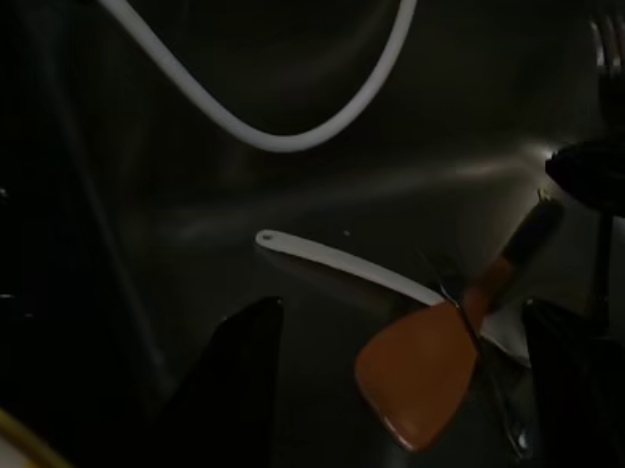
> Given the spot at 98,61 and the spot at 276,175, return the one farther from the camera.
A: the spot at 276,175
B: the spot at 98,61
A
> Does the spot at 165,70 fall at a range of less than 0.8 metres from the camera?
A: Yes
B: No
A
> How far is the spot at 276,175 located from the spot at 165,70?
A: 0.75 metres
B: 0.08 metres
C: 0.17 metres
D: 0.36 metres
C
> Give me the range from the camera to the spot at 442,180.
A: 0.37 metres
B: 0.82 metres
C: 0.55 metres
C
> From the spot at 98,61, how far is the spot at 442,180?
A: 0.16 metres
B: 0.32 metres
B
> Compute the depth of the spot at 193,245 in camera coordinates.
A: 0.46 metres
B: 0.28 metres
C: 0.75 metres
A
> How far is the spot at 192,223 from me, looking through this camera?
A: 0.46 metres
B: 0.32 metres
C: 0.66 metres
D: 0.96 metres
A
> I'm checking: the spot at 582,45 further than 1 metre from the camera?
A: Yes
B: No
B
